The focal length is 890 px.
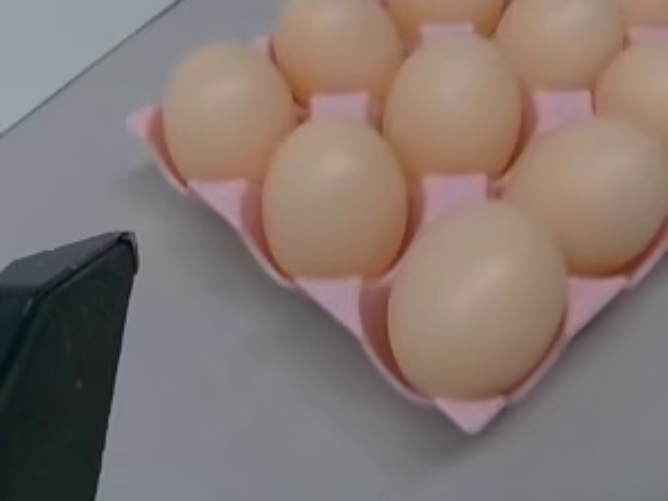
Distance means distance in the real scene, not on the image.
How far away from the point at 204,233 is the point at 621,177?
119mm

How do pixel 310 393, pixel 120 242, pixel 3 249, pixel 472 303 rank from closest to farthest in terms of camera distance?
pixel 120 242, pixel 472 303, pixel 310 393, pixel 3 249

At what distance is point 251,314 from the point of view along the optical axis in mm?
245

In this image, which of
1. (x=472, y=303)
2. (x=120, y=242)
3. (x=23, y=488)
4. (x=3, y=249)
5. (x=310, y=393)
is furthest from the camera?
(x=3, y=249)

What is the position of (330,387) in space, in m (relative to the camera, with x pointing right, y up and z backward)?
(-0.001, -0.035, -0.230)

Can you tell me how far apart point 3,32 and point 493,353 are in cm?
22.6

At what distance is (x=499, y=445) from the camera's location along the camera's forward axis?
0.717 feet

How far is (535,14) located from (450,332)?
0.110m

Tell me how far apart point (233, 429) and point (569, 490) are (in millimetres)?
82

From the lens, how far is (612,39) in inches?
10.20

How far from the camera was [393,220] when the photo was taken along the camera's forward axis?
223 millimetres

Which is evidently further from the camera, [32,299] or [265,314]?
[265,314]

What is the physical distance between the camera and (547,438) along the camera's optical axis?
0.220 m

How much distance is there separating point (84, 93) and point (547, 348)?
0.601 feet

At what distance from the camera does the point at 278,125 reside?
24.2 centimetres

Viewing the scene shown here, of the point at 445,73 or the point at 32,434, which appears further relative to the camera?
the point at 445,73

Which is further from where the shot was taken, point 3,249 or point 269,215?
point 3,249

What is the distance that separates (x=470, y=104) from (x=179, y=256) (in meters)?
0.093

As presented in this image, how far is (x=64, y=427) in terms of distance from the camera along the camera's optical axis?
0.081 m

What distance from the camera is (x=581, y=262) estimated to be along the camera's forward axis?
0.722 ft

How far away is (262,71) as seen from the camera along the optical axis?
246mm

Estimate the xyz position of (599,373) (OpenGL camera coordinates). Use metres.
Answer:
(0.069, -0.032, -0.233)

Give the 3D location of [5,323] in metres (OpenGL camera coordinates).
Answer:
(-0.027, -0.006, -0.074)
